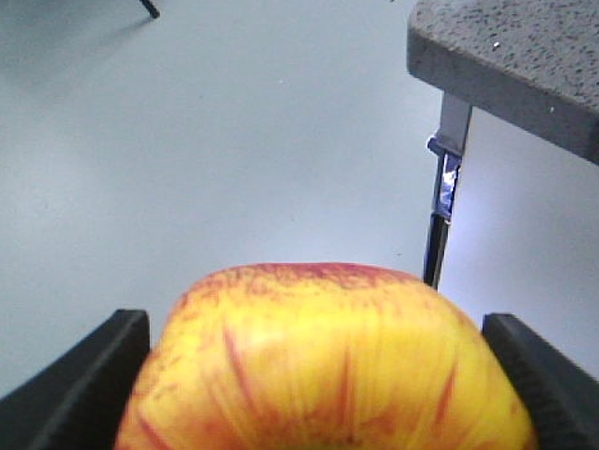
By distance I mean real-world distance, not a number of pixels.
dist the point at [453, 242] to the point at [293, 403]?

45.8 cm

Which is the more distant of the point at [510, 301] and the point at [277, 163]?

the point at [277, 163]

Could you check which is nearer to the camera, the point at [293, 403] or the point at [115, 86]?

the point at [293, 403]

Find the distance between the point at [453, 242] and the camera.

52.1 cm

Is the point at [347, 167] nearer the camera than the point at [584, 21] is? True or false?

false

